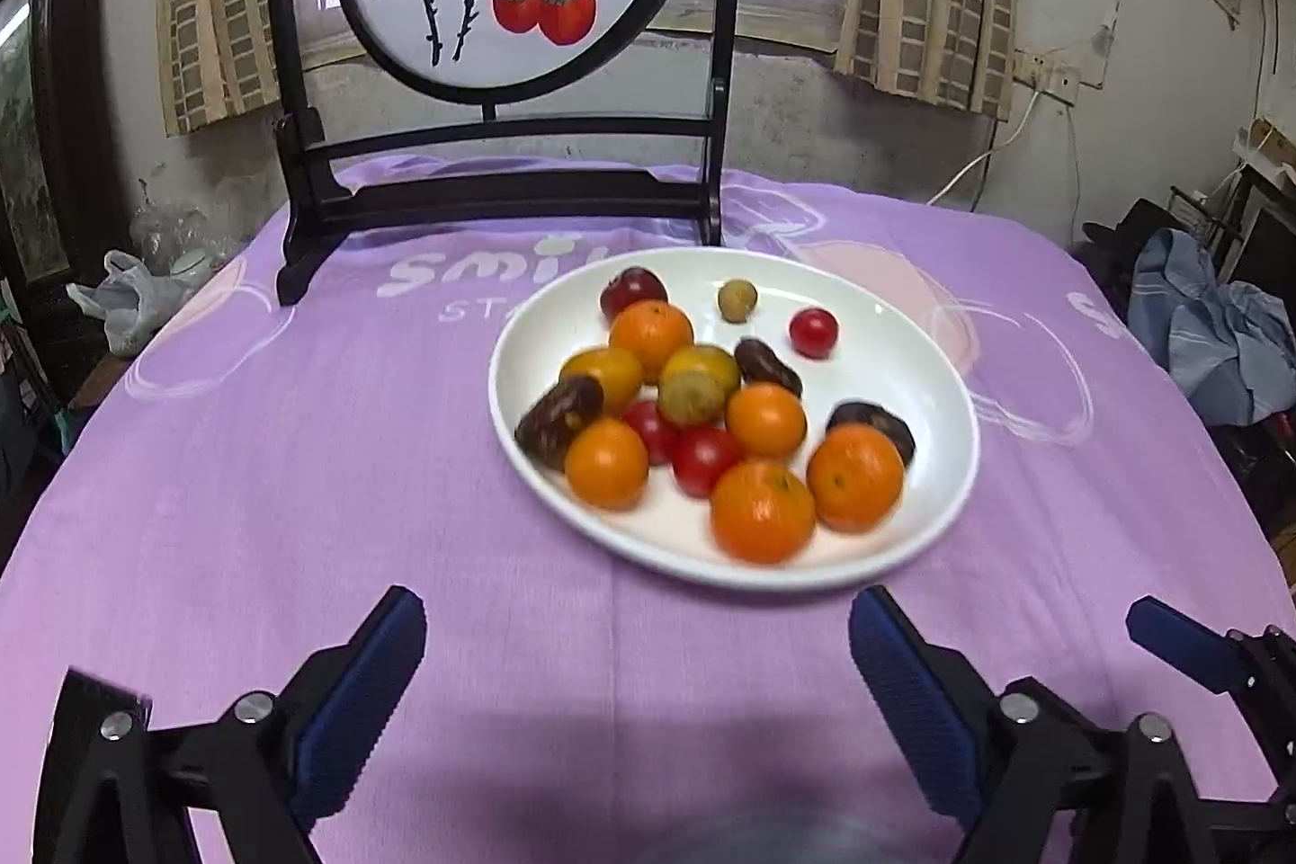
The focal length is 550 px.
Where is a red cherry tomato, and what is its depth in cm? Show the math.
Position in the image: (706, 454)
Endpoints: (678, 482), (726, 430)
Apparent size = sqrt((726 - 678)^2 + (482 - 430)^2) = 71 px
True size ≈ 3.1 cm
Depth = focal length * true size / apparent size = 550 * 3.1 / 71 = 24.0 cm
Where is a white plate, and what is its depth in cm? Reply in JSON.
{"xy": [886, 360], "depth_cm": 31.4}
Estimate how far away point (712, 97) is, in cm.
32.9
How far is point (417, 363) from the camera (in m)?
0.315
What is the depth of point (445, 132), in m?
0.358
